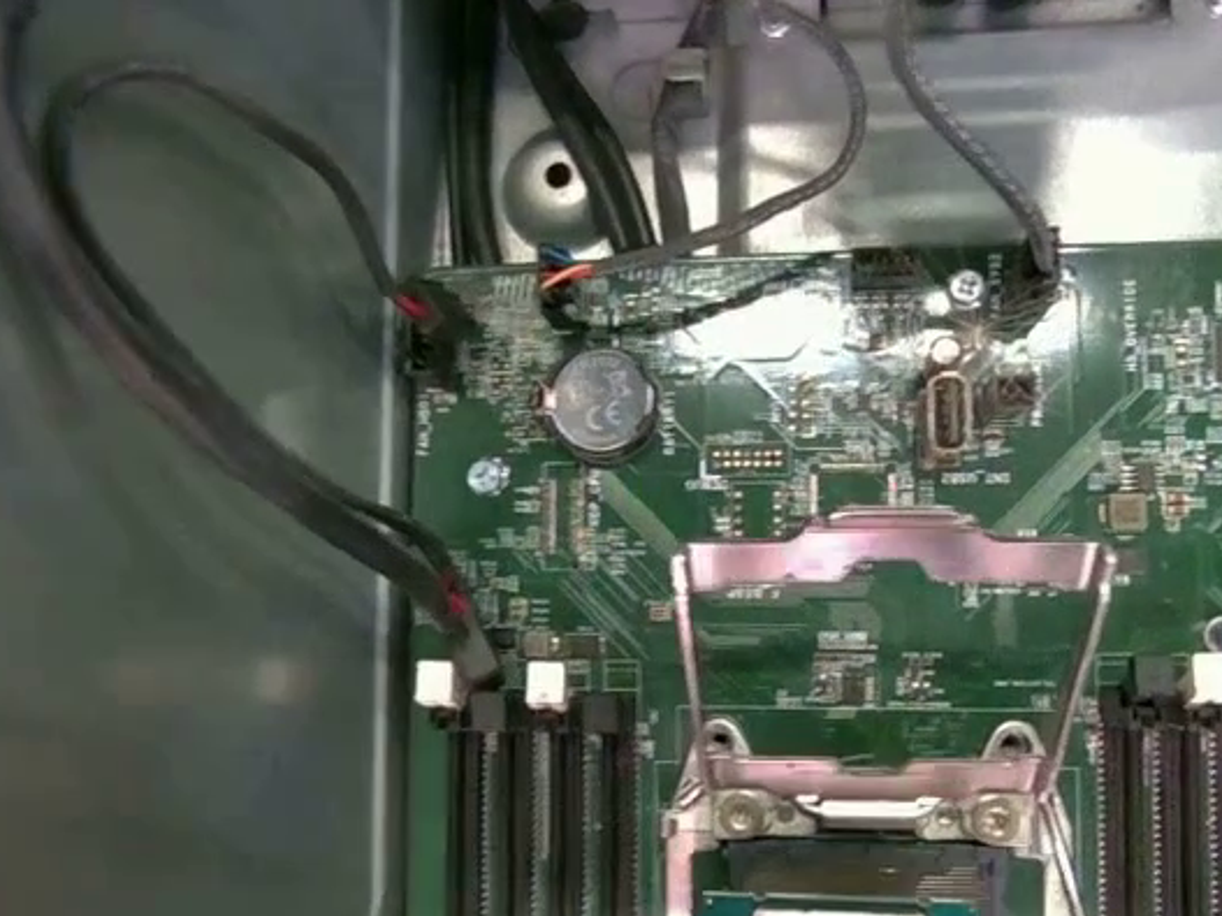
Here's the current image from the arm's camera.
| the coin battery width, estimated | 1 inch |
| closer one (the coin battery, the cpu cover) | the cpu cover |
